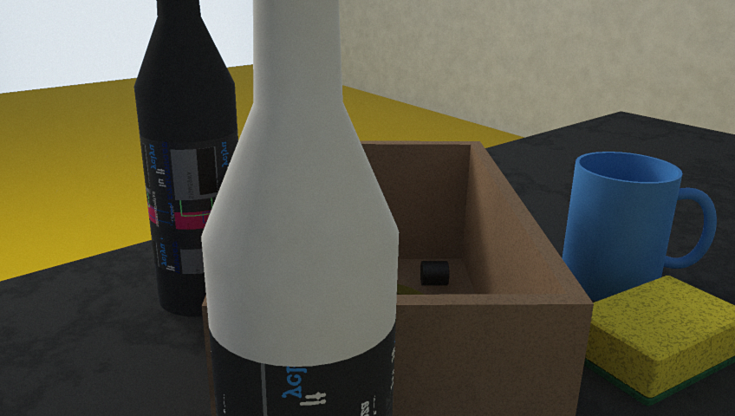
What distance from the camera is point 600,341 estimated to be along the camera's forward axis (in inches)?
18.67

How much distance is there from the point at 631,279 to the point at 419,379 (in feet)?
0.968

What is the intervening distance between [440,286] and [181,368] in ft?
0.780

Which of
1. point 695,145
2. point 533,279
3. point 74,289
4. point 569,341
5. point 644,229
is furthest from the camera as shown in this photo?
point 695,145

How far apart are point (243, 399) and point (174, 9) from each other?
0.329 m

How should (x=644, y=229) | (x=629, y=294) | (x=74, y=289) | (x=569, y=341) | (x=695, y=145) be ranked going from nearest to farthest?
(x=569, y=341), (x=629, y=294), (x=644, y=229), (x=74, y=289), (x=695, y=145)

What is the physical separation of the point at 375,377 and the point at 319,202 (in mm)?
76

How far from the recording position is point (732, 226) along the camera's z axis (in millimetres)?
746

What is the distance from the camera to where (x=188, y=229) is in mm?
519

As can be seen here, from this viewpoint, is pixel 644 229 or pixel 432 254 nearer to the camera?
pixel 644 229

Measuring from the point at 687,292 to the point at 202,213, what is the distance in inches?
15.21

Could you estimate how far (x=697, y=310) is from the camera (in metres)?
0.494

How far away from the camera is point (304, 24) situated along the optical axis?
0.214 metres

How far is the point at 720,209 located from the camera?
0.795 metres

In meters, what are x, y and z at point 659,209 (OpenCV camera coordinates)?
(0.242, 0.001, 0.547)

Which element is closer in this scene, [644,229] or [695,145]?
[644,229]

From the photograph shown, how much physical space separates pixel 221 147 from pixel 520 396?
0.945ft

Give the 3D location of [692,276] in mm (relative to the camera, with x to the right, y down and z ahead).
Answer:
(311, 66, 630)

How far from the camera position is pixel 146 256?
652 millimetres

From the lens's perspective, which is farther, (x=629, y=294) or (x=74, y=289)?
(x=74, y=289)

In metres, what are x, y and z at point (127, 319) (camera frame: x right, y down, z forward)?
(-0.197, 0.092, 0.543)

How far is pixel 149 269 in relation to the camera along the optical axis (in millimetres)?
627

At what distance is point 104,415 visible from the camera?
1.421 ft
